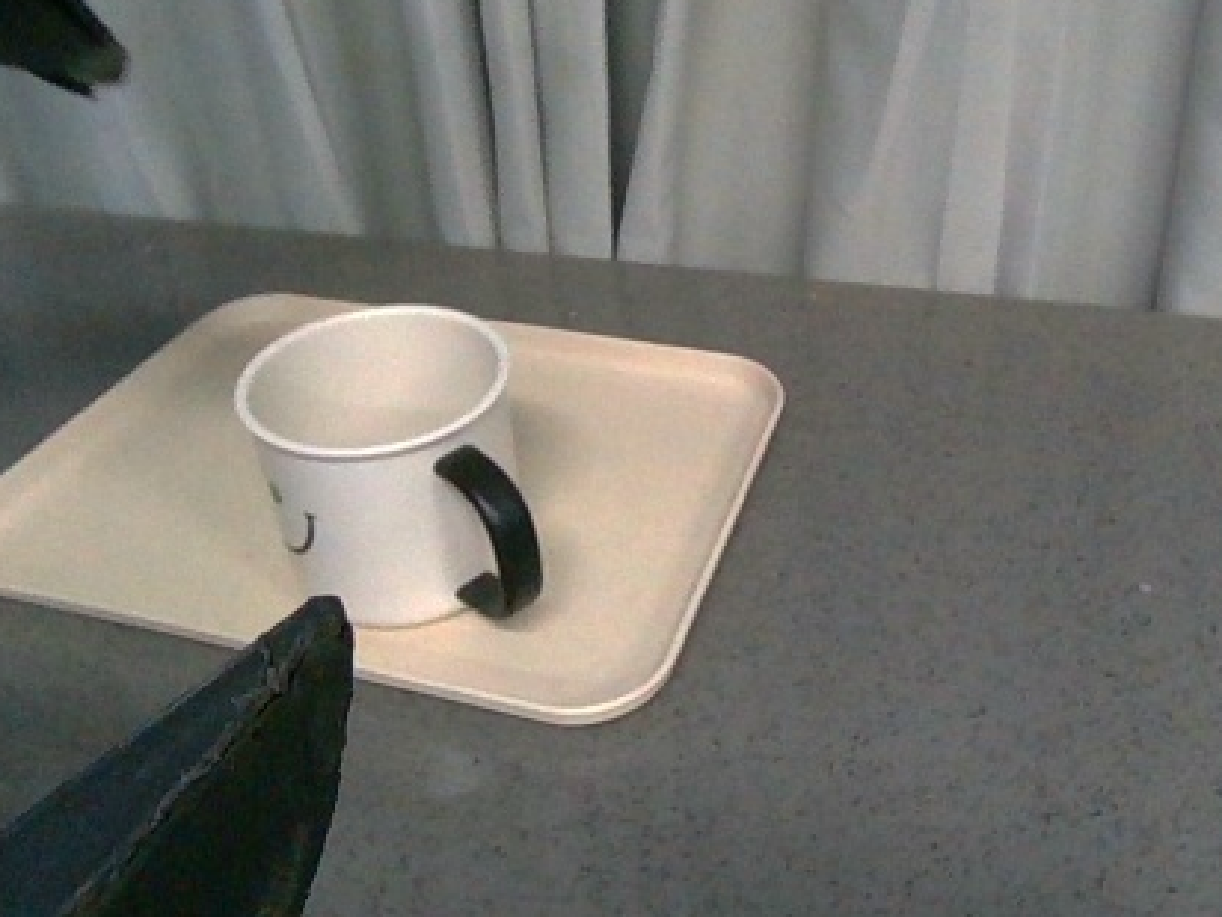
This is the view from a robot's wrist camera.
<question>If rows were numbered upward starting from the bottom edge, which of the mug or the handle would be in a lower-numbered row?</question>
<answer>the handle</answer>
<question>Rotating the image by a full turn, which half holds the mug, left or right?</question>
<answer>left</answer>
